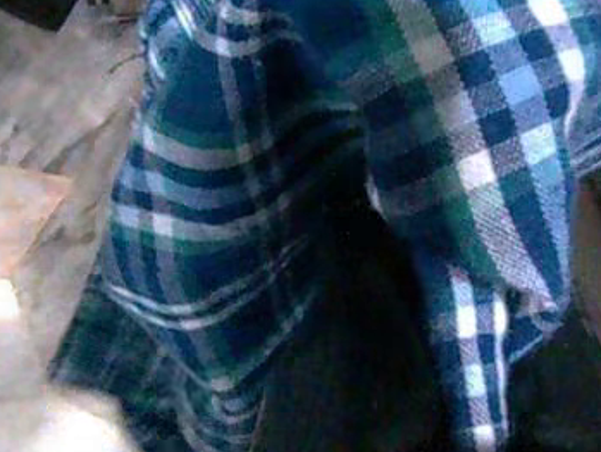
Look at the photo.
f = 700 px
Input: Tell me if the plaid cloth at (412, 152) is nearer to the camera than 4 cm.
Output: no
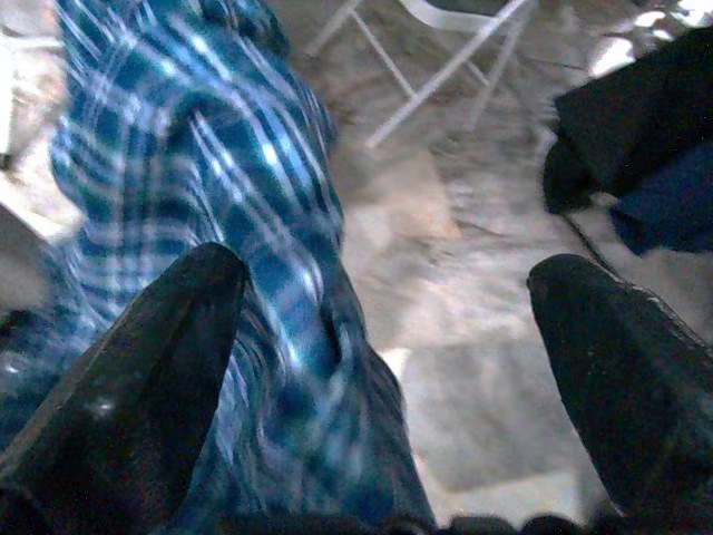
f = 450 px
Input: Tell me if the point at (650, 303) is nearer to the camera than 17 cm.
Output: yes
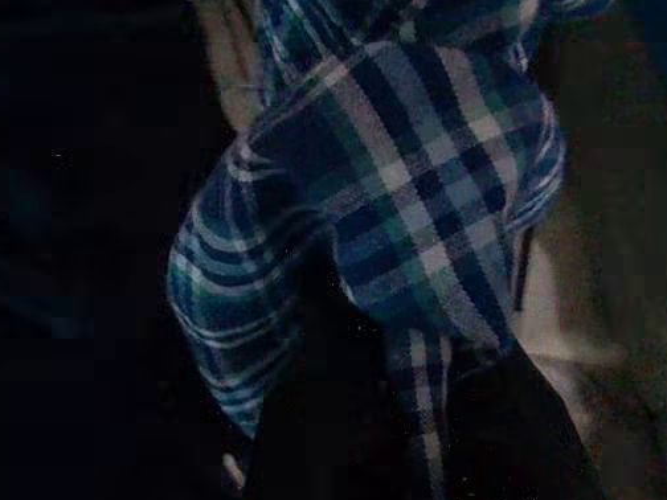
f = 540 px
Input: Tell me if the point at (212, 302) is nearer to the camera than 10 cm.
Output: yes
